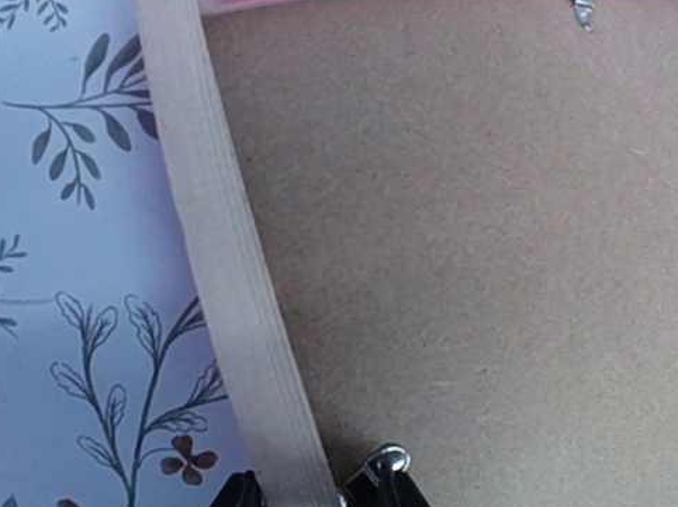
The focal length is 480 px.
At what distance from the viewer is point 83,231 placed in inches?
3.94

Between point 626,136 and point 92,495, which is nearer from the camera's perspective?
point 92,495

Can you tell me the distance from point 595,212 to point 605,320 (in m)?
0.029

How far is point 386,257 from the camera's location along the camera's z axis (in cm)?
10.4

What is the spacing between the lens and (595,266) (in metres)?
0.115

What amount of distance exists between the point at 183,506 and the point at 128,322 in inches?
1.77

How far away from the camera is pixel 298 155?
10.4 centimetres

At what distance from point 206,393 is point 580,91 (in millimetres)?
129

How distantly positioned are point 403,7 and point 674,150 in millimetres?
99

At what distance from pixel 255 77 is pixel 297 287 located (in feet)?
0.161

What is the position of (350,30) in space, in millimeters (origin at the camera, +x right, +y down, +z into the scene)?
(3, -56, 111)

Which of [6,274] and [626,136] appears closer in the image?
[6,274]

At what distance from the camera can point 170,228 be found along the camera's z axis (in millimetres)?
105

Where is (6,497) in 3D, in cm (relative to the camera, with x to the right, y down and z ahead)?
(-8.0, 6.0, 8.6)

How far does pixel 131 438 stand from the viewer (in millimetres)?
96

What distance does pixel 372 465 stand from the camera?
0.318 ft

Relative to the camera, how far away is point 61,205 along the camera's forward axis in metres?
0.100

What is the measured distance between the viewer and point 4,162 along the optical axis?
97 millimetres

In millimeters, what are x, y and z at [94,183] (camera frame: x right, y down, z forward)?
(-57, -17, 102)

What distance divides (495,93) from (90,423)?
12.8 cm

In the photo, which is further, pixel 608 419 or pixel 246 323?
pixel 608 419
